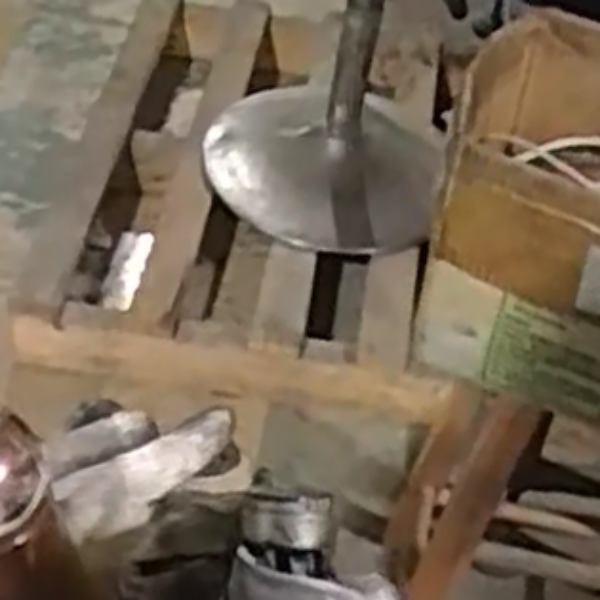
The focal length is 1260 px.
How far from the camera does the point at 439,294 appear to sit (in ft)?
2.752

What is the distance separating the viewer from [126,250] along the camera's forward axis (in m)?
1.860

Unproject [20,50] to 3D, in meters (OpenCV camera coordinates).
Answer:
(-0.500, -0.445, 2.228)

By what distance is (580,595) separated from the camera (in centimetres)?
143.0

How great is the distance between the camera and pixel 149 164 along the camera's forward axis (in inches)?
76.15

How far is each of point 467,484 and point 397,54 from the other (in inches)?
44.01

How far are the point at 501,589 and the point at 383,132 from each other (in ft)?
2.508

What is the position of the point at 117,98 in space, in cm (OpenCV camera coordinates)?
(-27.6, -30.5, 188.9)

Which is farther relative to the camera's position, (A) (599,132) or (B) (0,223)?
(B) (0,223)

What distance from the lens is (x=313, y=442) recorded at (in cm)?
163.5

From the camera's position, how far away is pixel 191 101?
2.173 m

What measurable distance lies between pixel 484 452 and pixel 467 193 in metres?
0.297

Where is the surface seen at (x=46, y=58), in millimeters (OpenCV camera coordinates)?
(-444, -424, 2189)

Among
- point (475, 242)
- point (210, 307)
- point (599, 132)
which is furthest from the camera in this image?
point (210, 307)

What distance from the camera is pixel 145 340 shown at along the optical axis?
156.5 centimetres

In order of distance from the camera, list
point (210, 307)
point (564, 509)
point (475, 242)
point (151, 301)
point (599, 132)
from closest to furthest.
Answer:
1. point (475, 242)
2. point (599, 132)
3. point (564, 509)
4. point (151, 301)
5. point (210, 307)

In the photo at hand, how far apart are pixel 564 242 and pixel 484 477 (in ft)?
1.019

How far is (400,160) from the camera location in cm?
183.3

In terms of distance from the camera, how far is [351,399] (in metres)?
1.628

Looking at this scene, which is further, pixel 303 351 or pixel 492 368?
pixel 303 351

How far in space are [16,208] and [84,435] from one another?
52.29 inches

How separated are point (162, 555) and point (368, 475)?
107.0 cm

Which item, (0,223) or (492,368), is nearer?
(492,368)
